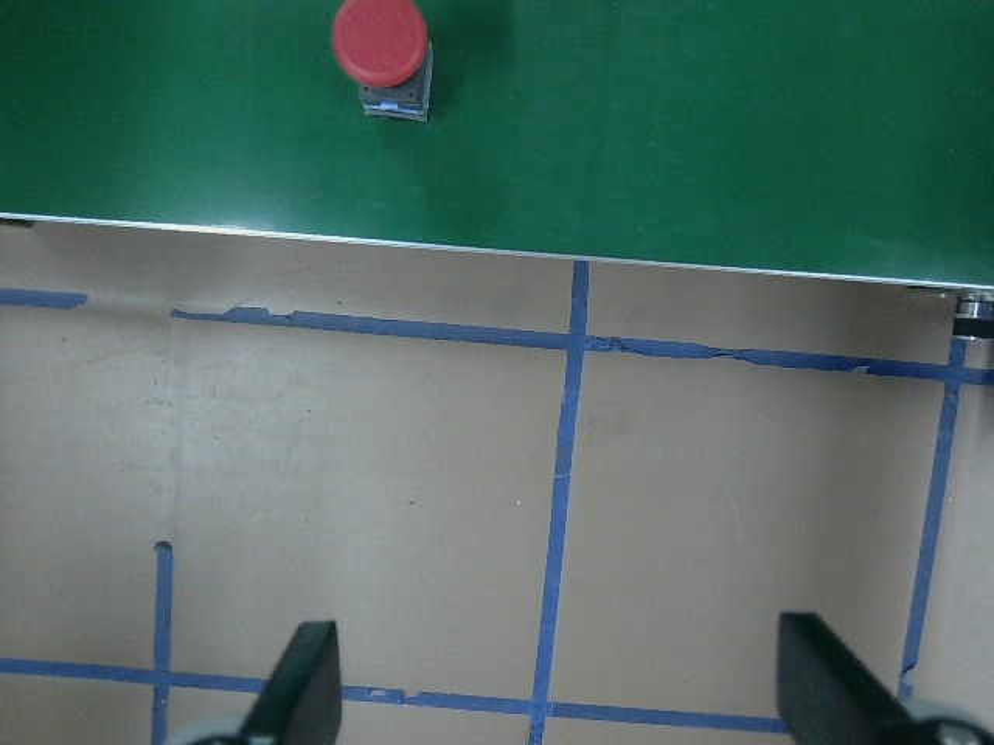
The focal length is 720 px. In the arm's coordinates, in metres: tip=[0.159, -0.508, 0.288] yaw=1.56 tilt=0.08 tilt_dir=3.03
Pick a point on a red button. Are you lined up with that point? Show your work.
Red button: pixel (378, 34)
Where the gripper would land: (518, 448)
Offset right in the picture ≈ -0.057 m
Offset up in the picture ≈ 0.194 m
Picture right, in the arm's axes = (cos(yaw), sin(yaw)) = (cos(1.56), sin(1.56)) = (0.011, 1.000)
Picture up, in the arm's axes = (-sin(yaw), cos(yaw)) = (-1.000, 0.011)
Move = offset right × picture right + offset up × picture up = -0.057 × (0.011, 1.000) + 0.194 × (-1.000, 0.011) = (-0.195, -0.055) m
Target = tip + move = (0.159, -0.508) + (-0.195, -0.055) = (-0.036, -0.563) m
Distance to move = √((-0.195)² + (-0.055)²) = 0.203 m
Lined up (within 0.02 m)? 0.203 ≥ 0.02, so no
